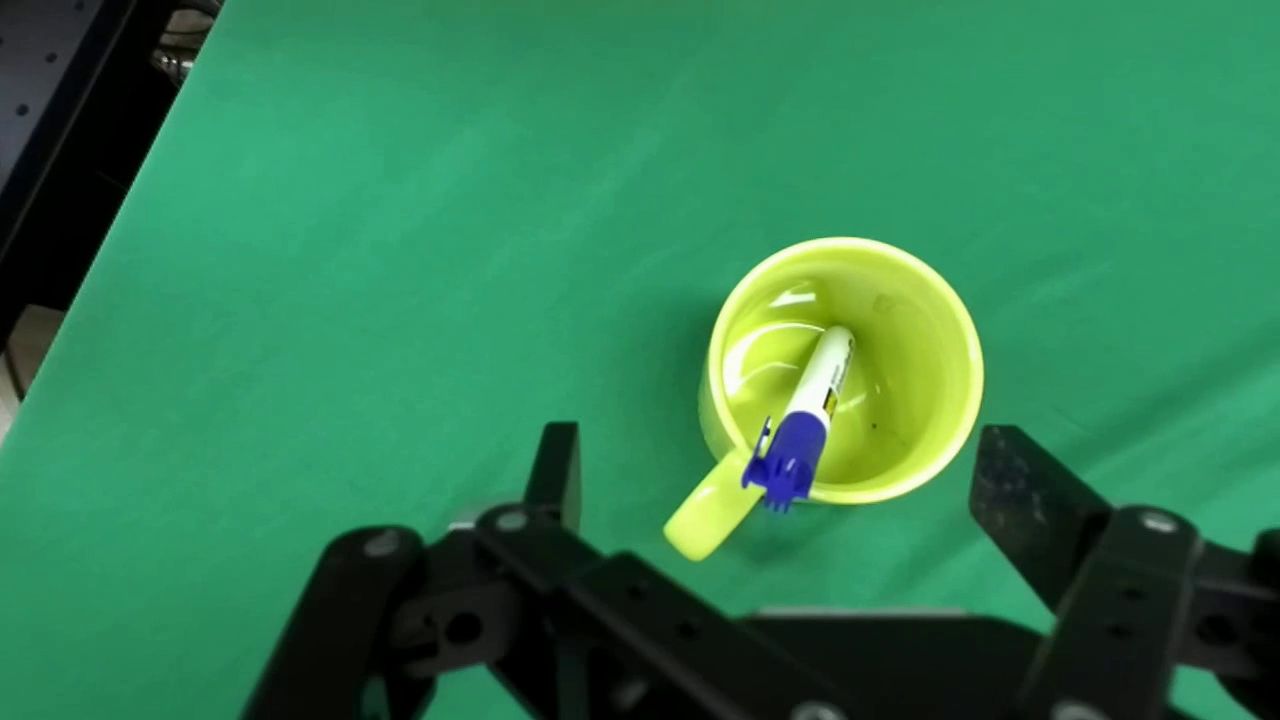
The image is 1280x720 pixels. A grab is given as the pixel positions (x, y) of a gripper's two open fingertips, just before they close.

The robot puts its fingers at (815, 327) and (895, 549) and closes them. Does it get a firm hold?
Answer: Yes

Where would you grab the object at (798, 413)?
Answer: [[714, 478], [992, 440]]

